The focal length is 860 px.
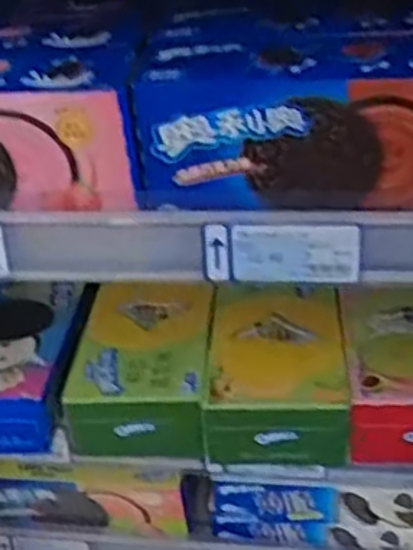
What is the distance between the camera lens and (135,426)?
1.932 feet

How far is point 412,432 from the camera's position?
567mm

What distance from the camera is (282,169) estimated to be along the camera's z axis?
1.647 feet

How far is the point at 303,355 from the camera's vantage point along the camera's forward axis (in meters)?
0.612

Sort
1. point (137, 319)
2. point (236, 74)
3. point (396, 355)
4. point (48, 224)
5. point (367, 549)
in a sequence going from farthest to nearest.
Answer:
point (367, 549) > point (137, 319) > point (396, 355) > point (48, 224) > point (236, 74)

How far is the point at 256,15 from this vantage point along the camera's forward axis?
518 millimetres

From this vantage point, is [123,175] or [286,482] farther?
[286,482]

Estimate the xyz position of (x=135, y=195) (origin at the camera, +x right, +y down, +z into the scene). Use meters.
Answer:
(-0.044, -0.048, 0.526)

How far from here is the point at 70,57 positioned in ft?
1.693

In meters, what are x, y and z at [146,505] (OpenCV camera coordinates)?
(-0.053, 0.205, 0.750)

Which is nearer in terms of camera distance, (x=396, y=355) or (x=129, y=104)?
(x=129, y=104)

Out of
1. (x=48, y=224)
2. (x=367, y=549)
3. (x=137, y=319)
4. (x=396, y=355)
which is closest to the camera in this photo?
(x=48, y=224)

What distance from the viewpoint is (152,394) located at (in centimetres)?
58.7

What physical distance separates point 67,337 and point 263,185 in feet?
0.783

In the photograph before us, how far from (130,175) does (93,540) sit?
416 mm

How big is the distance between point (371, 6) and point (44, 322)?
0.347 meters

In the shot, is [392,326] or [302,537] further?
[302,537]

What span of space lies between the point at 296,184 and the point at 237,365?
157 millimetres

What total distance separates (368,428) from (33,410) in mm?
230

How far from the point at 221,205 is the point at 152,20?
0.436 feet

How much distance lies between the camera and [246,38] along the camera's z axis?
19.95 inches

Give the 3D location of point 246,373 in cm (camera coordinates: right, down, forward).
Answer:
(2.8, 6.9, 59.7)

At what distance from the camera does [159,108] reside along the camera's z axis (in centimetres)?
49.3
